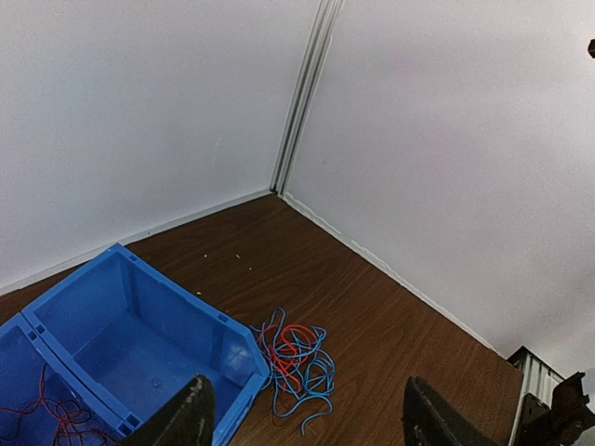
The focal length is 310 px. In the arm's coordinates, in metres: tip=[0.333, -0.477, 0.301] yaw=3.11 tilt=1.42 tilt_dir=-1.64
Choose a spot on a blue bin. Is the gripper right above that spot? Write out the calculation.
Blue bin: at (131, 334)
Where the gripper would land: below the image
Gap right in the image ≈ -0.176 m
Gap up in the image ≈ 0.177 m
Image right, in the arm's axes = (cos(yaw), sin(yaw)) = (cos(3.11), sin(3.11)) = (-1.000, 0.032)
Image up, in the arm's axes = (-sin(yaw), cos(yaw)) = (-0.032, -1.000)
Move = gap right * image right + gap up * image up = -0.176 * (-1.000, 0.032) + 0.177 * (-0.032, -1.000) = (0.170, -0.183) m
Target = tip + move = (0.333, -0.477) + (0.170, -0.183) = (0.503, -0.660) m
Length of the move = sqrt(0.170^2 + (-0.183)^2) = 0.250 m
Lined up (within 0.02 m)? 0.250 >= 0.02, so no
